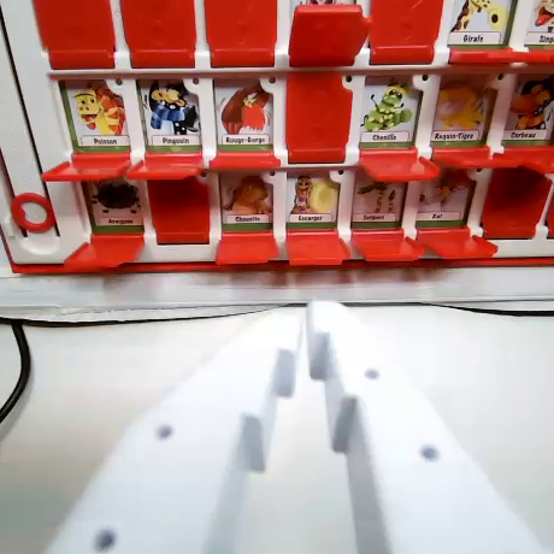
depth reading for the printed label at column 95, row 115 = 19 cm
